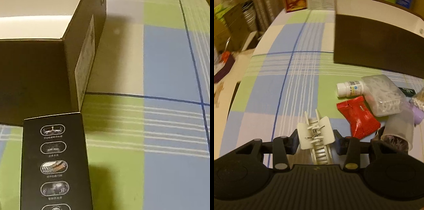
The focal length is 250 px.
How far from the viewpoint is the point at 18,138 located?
264 millimetres

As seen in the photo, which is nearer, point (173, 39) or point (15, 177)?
point (15, 177)

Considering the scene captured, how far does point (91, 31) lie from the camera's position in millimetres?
294

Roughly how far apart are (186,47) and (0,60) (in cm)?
28.7

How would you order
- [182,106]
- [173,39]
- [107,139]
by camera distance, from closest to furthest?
1. [107,139]
2. [182,106]
3. [173,39]

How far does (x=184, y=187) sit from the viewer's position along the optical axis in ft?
0.751

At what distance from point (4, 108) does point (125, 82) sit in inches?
5.96

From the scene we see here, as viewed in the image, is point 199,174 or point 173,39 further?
point 173,39

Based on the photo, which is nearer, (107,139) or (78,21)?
(78,21)

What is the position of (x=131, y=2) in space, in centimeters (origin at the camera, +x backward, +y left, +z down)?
(-48.1, -5.6, -20.9)

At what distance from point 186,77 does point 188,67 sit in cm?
2.4

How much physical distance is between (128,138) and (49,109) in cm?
8.7

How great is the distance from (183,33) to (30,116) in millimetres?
294

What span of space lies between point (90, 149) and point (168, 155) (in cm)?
8.1

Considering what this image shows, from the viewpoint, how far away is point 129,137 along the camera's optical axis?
0.267 metres

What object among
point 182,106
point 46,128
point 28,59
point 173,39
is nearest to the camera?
point 46,128

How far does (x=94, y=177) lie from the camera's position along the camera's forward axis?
9.24 inches

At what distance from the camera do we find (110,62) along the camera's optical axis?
1.144 feet

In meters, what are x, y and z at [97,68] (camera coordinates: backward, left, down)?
(-0.339, 0.009, -0.049)

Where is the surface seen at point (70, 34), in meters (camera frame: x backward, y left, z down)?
(-0.197, 0.026, -0.057)

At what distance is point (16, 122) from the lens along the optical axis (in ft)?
0.882

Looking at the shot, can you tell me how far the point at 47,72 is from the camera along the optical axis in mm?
205

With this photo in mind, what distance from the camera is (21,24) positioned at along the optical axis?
419mm
